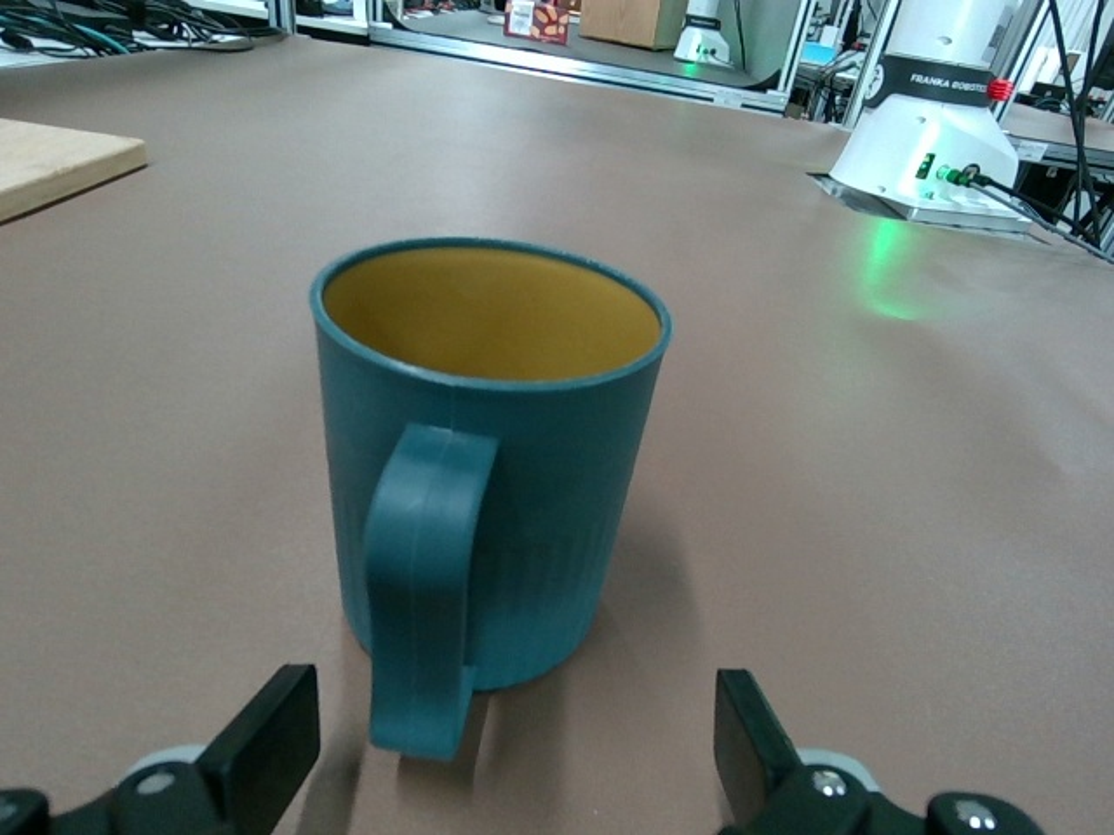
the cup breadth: 7.0 centimeters
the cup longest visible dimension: 11.7 centimeters
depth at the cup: 13.0 centimeters
